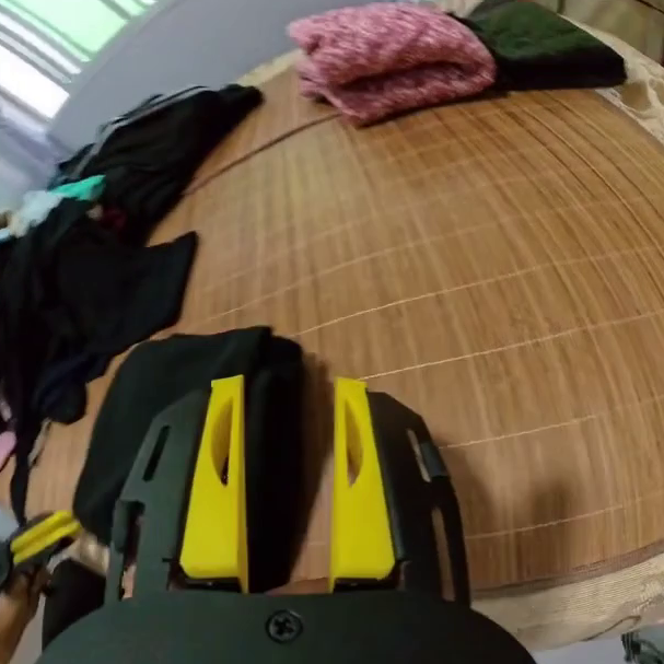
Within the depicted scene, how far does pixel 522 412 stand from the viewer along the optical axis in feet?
0.634

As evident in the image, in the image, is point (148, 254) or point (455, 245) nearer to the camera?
point (455, 245)

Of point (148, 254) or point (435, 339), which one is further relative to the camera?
point (148, 254)

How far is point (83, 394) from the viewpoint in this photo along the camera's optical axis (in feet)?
1.477

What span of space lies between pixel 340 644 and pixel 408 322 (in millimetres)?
247

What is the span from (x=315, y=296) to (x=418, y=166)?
0.721 ft

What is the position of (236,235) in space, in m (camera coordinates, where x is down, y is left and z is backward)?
(-0.150, 0.140, -0.443)

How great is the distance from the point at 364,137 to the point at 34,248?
0.639 metres

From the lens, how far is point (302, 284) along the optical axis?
336 millimetres

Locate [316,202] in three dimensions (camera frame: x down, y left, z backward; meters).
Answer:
(-0.174, 0.017, -0.397)

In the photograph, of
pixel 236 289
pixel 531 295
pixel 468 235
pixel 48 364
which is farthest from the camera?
pixel 48 364

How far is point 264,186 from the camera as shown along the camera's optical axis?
0.477m

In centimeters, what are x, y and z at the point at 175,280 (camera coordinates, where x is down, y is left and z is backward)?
(-9.0, 24.3, -44.2)

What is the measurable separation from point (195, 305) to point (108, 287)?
0.231 m

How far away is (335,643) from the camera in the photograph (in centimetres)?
3.3

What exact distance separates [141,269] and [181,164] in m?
0.304

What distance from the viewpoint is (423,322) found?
0.259 m

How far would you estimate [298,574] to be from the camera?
0.620 feet

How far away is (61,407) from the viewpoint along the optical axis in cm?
44.7

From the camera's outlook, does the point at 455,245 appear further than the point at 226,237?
No

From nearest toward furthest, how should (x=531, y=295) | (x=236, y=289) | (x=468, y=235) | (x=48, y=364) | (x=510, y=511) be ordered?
(x=510, y=511)
(x=531, y=295)
(x=468, y=235)
(x=236, y=289)
(x=48, y=364)

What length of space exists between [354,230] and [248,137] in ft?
1.540

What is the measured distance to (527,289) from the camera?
0.236 meters
